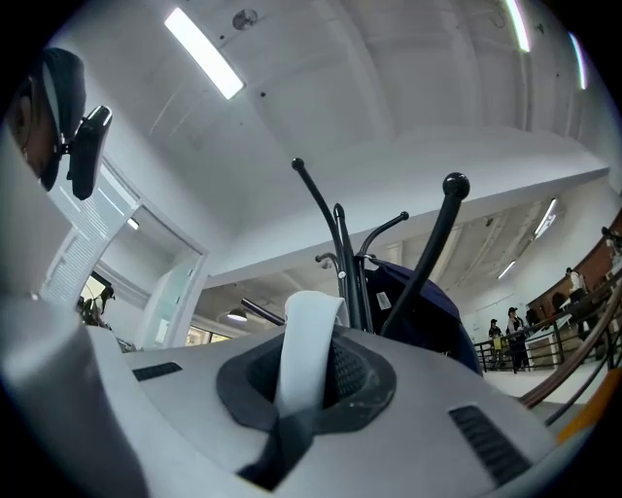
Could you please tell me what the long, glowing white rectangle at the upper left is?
A ceiling light

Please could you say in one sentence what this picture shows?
The picture shows a fisheye view of a bright indoor room, with a grey surface in front, a black rack with ball-tipped hooks in the middle and people in the background.

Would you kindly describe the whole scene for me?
This is a wide, fisheye view looking upward in an indoor space with a white ceiling and bright strip lights. A black rack with ball-tipped hooks stands in the middle with something dark blue beside it, behind a grey surface that has a dark-rimmed opening and a pale strip. Part of a person wearing a dark cap is at the left edge, and several people are near a railing in the background on the right.

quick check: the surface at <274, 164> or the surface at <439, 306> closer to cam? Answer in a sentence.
Of the two, the surface at <274, 164> and the surface at <439, 306>, the one nearest the camera is the surface at <439, 306>.

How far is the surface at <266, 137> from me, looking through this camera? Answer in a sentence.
The distance from the camera to the surface at <266, 137> is 1.63 m.

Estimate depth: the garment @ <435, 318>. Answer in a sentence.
Relative to the camera, the garment @ <435, 318> sits at a depth of 0.16 m.

